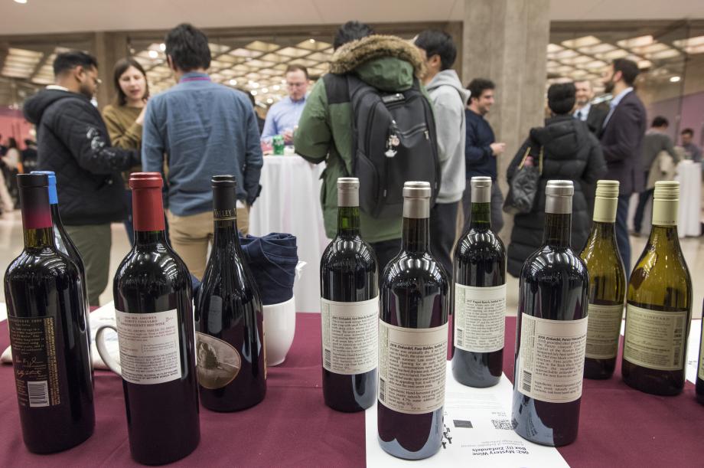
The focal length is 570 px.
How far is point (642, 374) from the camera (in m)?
0.818
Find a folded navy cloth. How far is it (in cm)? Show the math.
Pixel: (272, 264)
Edges: (265, 235), (281, 302)
Apparent span = √((281 - 265)² + (302 - 235)²) = 69 px
Physical span ≈ 10.1 cm
Distance from the camera = focal length × physical span / apparent span = 570 × 10.1 / 69 = 83.4 cm
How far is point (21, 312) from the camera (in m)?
0.640
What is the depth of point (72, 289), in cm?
66.5
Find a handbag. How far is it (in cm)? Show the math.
Pixel: (523, 186)
Edges: (513, 214), (541, 146)
Apparent span = √((541 - 513)² + (214 - 146)²) = 74 px
Physical span ≈ 30.3 cm
Distance from the camera = focal length × physical span / apparent span = 570 × 30.3 / 74 = 233.4 cm
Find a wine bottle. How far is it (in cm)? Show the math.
Pixel: (414, 338)
Edges: (409, 458), (416, 182)
Apparent span = √((416 - 409)² + (458 - 182)²) = 276 px
Physical span ≈ 31.2 cm
Distance from the camera = focal length × physical span / apparent span = 570 × 31.2 / 276 = 64.4 cm
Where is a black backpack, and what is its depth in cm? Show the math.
Pixel: (387, 141)
Edges: (352, 75), (401, 214)
Apparent span = √((401 - 352)² + (214 - 75)²) = 147 px
Physical span ≈ 41.5 cm
Distance from the camera = focal length × physical span / apparent span = 570 × 41.5 / 147 = 160.9 cm
